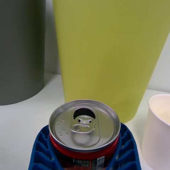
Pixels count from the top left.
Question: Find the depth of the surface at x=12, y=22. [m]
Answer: Estimated at 0.209 meters.

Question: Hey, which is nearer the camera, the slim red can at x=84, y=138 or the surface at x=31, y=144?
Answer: The slim red can at x=84, y=138.

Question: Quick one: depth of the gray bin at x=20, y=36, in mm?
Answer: I'd estimate 229 millimeters.

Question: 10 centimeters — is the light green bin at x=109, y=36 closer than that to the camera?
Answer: No

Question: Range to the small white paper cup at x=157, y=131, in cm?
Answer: Depth: 15.9 centimeters.

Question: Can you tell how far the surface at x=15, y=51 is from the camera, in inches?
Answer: 9.2 inches from the camera.

